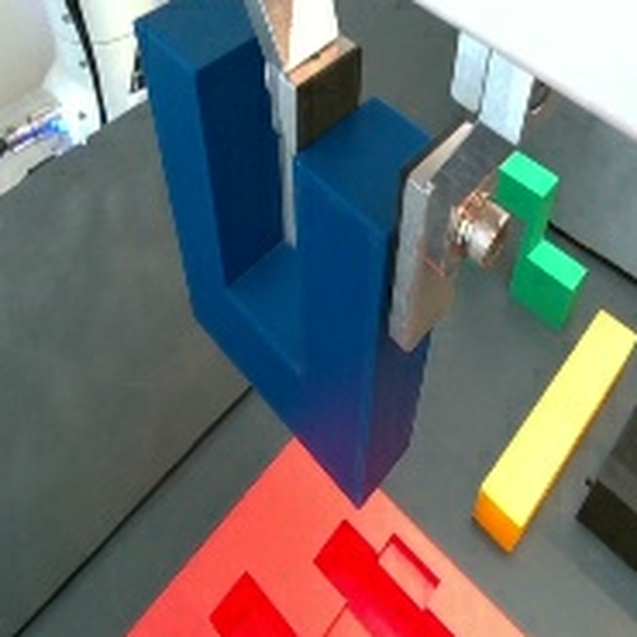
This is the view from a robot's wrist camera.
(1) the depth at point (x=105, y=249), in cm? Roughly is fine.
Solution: roughly 44 cm
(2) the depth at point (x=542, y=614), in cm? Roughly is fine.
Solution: roughly 39 cm
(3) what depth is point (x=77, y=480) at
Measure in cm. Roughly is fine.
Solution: roughly 42 cm
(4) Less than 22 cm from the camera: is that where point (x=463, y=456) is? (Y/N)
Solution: N
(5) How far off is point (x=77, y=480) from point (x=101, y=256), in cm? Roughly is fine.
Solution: roughly 13 cm
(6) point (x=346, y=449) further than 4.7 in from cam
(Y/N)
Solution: Y
